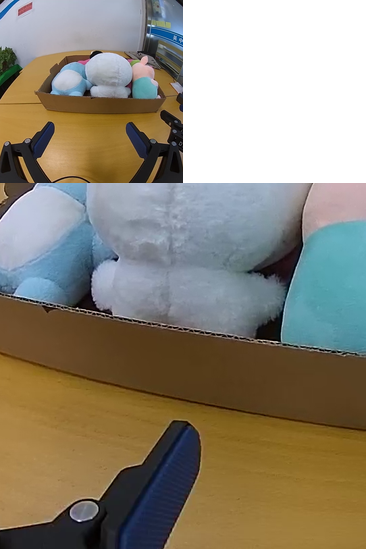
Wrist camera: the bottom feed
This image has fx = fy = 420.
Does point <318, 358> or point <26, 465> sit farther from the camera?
point <26, 465>
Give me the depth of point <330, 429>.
roughly 10.2in
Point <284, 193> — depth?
roughly 9.3in
